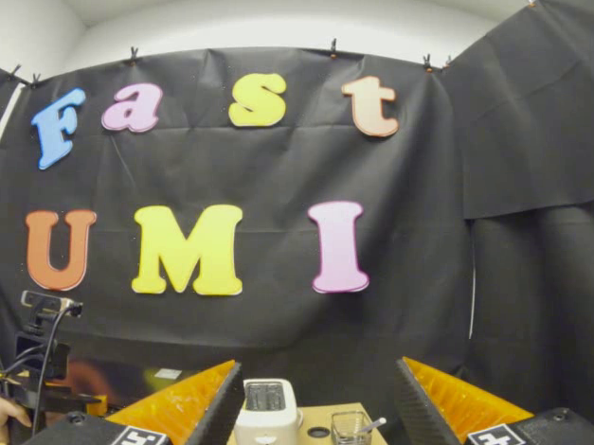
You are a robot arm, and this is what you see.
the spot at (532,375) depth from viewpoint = 0.527 m.
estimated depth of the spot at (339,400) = 0.815 m.
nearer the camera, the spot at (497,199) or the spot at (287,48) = The spot at (497,199).
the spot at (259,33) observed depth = 1.033 m.
